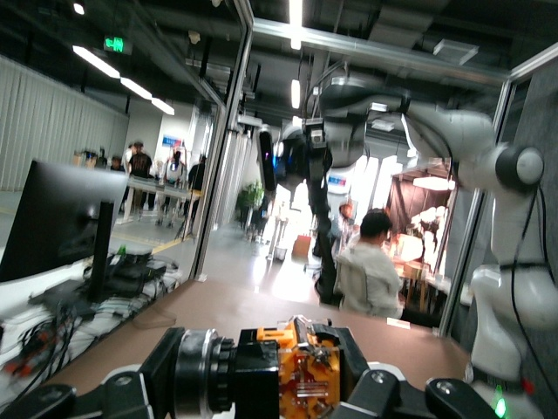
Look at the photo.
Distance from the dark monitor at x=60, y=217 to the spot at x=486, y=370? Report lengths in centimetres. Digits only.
115.9

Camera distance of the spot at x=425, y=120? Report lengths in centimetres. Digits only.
60.0

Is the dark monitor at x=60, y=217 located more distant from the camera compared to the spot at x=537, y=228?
yes

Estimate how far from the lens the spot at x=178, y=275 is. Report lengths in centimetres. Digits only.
144.1

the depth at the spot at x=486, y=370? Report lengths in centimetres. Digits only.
80.4

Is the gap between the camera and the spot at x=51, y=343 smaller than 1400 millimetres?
yes

